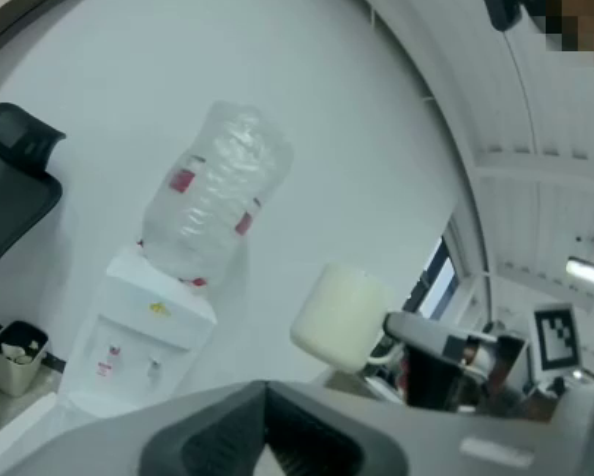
Q: What's the camera's distance to the point at (x=214, y=220)? Roughly is fine.
A: About 0.50 m
Q: Locate the cup and estimate the distance from the camera (m).
A: (x=343, y=315), 0.20 m
